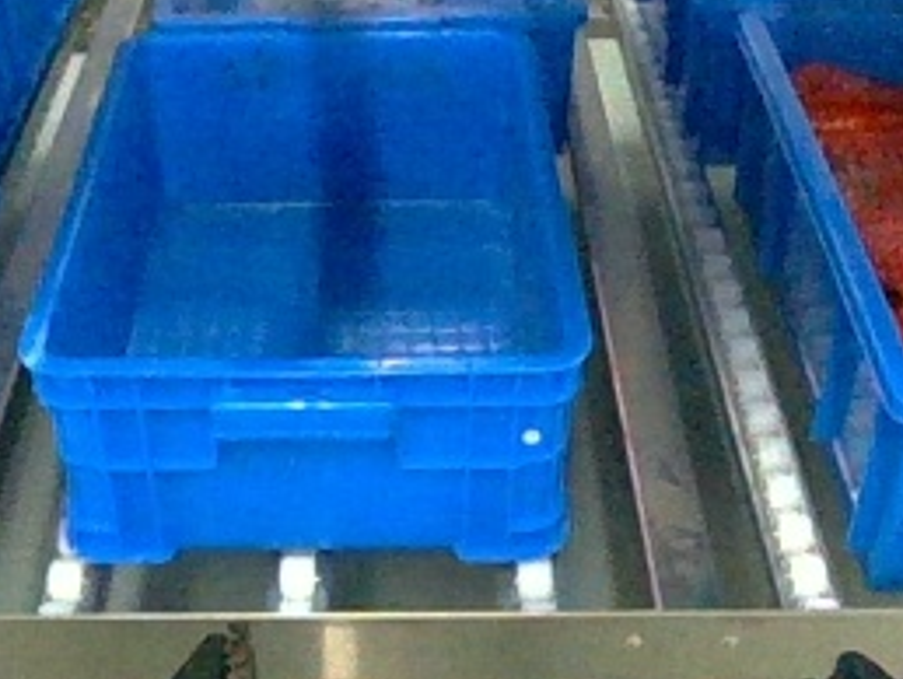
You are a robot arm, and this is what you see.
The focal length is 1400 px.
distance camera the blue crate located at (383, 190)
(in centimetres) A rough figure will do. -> 119 cm
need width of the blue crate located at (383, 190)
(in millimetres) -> 320 mm
